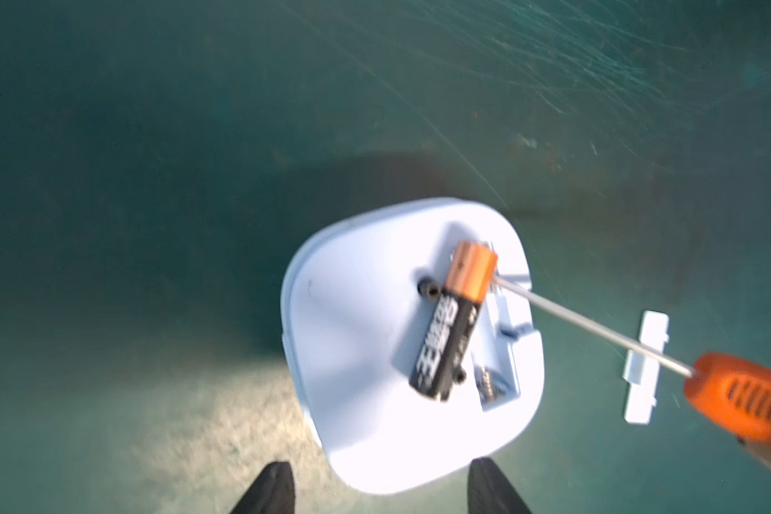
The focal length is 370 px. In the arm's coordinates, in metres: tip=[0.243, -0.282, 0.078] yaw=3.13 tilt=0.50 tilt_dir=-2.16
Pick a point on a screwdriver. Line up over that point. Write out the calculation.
Screwdriver: at (745, 399)
Where the gripper would land: (360, 412)
Offset right in the image ≈ 0.092 m
Offset up in the image ≈ 0.013 m
Image right, in the arm's axes = (cos(yaw), sin(yaw)) = (cos(3.13), sin(3.13)) = (-1.000, 0.012)
Image up, in the arm's axes = (-sin(yaw), cos(yaw)) = (-0.012, -1.000)
Move = offset right · image right + offset up · image up = 0.092 · (-1.000, 0.012) + 0.013 · (-0.012, -1.000) = (-0.092, -0.012) m
Goal = tip + move = (0.243, -0.282) + (-0.092, -0.012) = (0.151, -0.294) m
Distance to move = √((-0.092)² + (-0.012)²) = 0.093 m
Lined up already (within 0.02 m)? 0.093 ≥ 0.02, so no
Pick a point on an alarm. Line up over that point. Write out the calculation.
Alarm: at (353, 332)
Where the gripper would land: (360, 412)
Offset right in the image ≈ -0.002 m
Offset up in the image ≈ 0.024 m
Image right, in the arm's axes = (cos(yaw), sin(yaw)) = (cos(3.13), sin(3.13)) = (-1.000, 0.012)
Image up, in the arm's axes = (-sin(yaw), cos(yaw)) = (-0.012, -1.000)
Move = offset right · image right + offset up · image up = -0.002 · (-1.000, 0.012) + 0.024 · (-0.012, -1.000) = (0.002, -0.024) m
Goal = tip + move = (0.243, -0.282) + (0.002, -0.024) = (0.245, -0.306) m
Distance to move = √(0.002² + (-0.024)²) = 0.024 m
Lined up already (within 0.02 m)? 0.024 ≥ 0.02, so no
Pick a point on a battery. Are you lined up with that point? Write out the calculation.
Battery: at (452, 324)
Where the gripper would land: (360, 412)
Offset right in the image ≈ 0.028 m
Offset up in the image ≈ 0.026 m
Image right, in the arm's axes = (cos(yaw), sin(yaw)) = (cos(3.13), sin(3.13)) = (-1.000, 0.012)
Image up, in the arm's axes = (-sin(yaw), cos(yaw)) = (-0.012, -1.000)
Move = offset right · image right + offset up · image up = 0.028 · (-1.000, 0.012) + 0.026 · (-0.012, -1.000) = (-0.028, -0.026) m
Goal = tip + move = (0.243, -0.282) + (-0.028, -0.026) = (0.215, -0.308) m
Distance to move = √((-0.028)² + (-0.026)²) = 0.038 m
Lined up (within 0.02 m)? 0.038 ≥ 0.02, so no
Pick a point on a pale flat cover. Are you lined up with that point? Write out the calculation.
Pale flat cover: at (644, 371)
Where the gripper would land: (360, 412)
Offset right in the image ≈ 0.166 m
Offset up in the image ≈ -0.017 m (measured parallel to the ground, though from here the point appears above the landing spot)
Image right, in the arm's axes = (cos(yaw), sin(yaw)) = (cos(3.13), sin(3.13)) = (-1.000, 0.012)
Image up, in the arm's axes = (-sin(yaw), cos(yaw)) = (-0.012, -1.000)
Move = offset right · image right + offset up · image up = 0.166 · (-1.000, 0.012) + (-0.017) · (-0.012, -1.000) = (-0.166, 0.019) m
Goal = tip + move = (0.243, -0.282) + (-0.166, 0.019) = (0.077, -0.263) m
Distance to move = √((-0.166)² + 0.019²) = 0.167 m
Lined up (within 0.02 m)? 0.167 ≥ 0.02, so no
